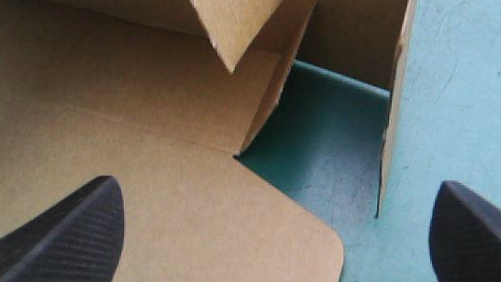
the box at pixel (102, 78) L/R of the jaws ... left
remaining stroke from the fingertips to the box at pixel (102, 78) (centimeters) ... 26.7
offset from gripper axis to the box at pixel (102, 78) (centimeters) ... left by 14.7 / down by 5.8
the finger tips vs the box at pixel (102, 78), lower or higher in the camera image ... lower
